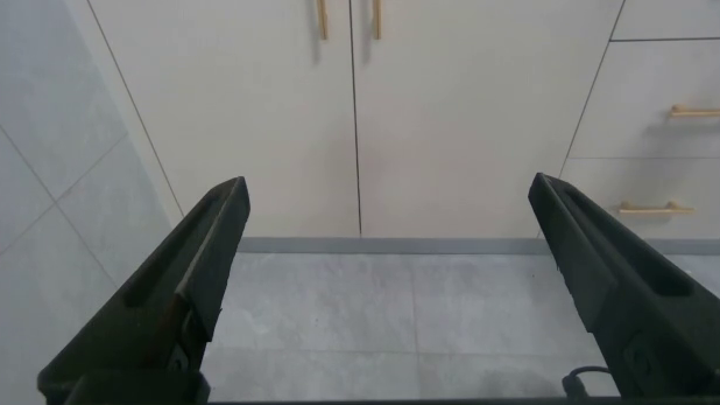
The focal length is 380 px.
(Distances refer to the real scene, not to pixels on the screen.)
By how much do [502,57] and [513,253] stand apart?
1.808ft

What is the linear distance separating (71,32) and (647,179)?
3.599ft

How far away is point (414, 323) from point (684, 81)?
69.5 centimetres

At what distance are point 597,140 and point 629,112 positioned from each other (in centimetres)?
7.0

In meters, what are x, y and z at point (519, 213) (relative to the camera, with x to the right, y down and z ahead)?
(0.359, 0.024, 0.841)

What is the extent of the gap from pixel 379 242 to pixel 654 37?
68.4cm

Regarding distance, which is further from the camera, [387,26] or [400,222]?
[400,222]

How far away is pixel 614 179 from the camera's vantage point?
2.542ft

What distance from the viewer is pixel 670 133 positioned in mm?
706

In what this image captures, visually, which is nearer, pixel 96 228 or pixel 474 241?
pixel 96 228

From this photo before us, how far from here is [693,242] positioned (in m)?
0.913

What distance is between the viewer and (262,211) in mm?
854

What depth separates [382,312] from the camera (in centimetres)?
87.7

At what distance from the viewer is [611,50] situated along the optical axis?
0.603 metres

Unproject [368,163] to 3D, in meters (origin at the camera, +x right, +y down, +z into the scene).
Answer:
(0.018, -0.078, 0.764)

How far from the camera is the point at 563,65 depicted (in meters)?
0.620

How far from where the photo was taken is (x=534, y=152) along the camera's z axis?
0.734 metres

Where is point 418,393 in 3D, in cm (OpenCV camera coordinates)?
(11.8, 38.3, 74.2)

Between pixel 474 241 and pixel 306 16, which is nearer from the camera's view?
pixel 306 16

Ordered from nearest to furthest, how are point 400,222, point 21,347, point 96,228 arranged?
point 21,347 < point 96,228 < point 400,222

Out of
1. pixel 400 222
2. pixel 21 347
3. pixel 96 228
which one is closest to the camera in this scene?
pixel 21 347

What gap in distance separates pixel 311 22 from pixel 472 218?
1.758ft

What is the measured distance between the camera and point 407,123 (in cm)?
70.2
